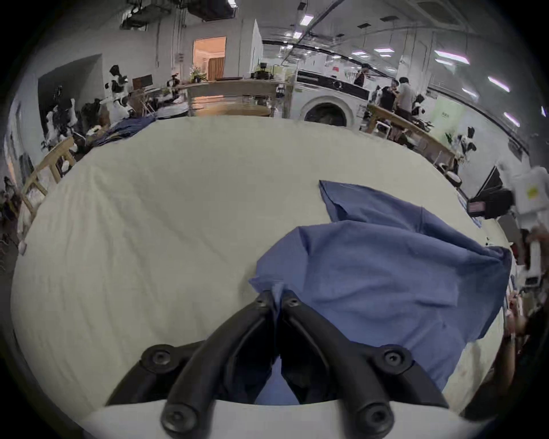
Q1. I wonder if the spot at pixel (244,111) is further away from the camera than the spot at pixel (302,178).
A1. yes

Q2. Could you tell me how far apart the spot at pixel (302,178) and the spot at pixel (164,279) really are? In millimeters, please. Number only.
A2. 281

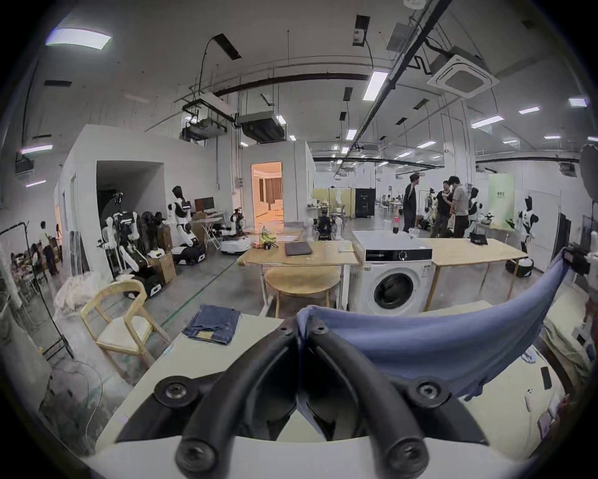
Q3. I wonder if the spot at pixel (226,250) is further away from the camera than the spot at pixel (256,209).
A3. no

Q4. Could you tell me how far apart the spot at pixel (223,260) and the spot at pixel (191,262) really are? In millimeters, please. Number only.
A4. 662

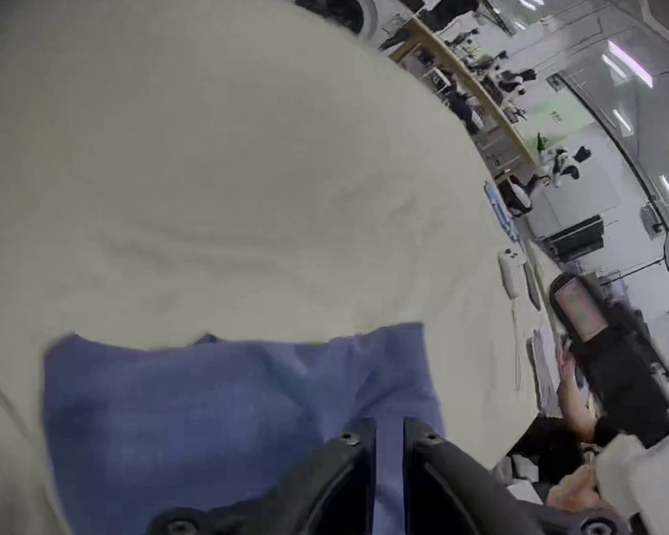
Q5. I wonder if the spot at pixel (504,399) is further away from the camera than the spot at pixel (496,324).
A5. no

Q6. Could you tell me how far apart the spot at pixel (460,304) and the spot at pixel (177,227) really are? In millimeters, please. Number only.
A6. 348

